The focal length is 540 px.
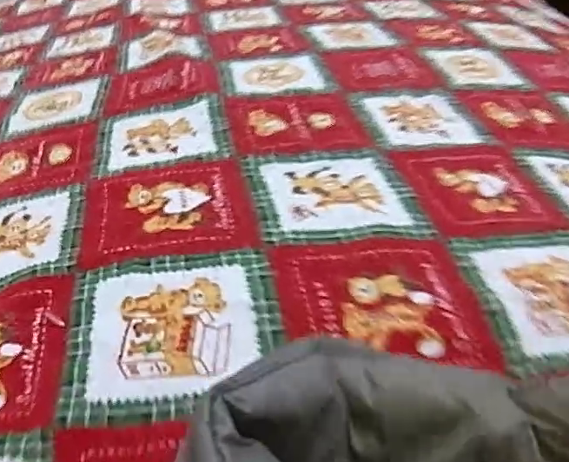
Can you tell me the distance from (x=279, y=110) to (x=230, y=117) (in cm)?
3.7

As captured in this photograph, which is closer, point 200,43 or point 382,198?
point 382,198

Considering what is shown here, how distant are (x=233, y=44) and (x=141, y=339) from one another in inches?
14.69

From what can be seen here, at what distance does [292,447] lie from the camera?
13.0 centimetres

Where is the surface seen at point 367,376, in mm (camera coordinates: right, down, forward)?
(23, 39, 140)

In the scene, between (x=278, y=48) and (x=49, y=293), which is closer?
(x=49, y=293)

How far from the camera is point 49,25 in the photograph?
2.076 feet

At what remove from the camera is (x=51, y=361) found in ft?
0.724

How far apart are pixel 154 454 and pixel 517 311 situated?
187mm

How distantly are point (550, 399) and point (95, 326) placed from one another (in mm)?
195

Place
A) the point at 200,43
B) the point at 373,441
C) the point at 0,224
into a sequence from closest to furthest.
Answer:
the point at 373,441 < the point at 0,224 < the point at 200,43

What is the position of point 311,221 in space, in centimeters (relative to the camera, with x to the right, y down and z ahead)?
(1.5, -0.6, 29.7)

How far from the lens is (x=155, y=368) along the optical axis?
0.718 feet

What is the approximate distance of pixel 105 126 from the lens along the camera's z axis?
0.390 metres

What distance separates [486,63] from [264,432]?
0.474 meters

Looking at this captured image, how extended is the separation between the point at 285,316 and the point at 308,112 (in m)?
0.203

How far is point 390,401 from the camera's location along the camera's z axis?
138 millimetres

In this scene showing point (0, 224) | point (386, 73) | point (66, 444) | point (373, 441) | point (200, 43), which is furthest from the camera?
point (200, 43)

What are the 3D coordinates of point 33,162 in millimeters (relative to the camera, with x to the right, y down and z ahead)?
(-179, -57, 357)

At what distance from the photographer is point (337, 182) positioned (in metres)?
0.328

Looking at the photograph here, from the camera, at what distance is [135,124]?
38.9cm

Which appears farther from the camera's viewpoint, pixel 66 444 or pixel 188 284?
pixel 188 284

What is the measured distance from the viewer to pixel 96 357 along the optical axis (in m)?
0.222
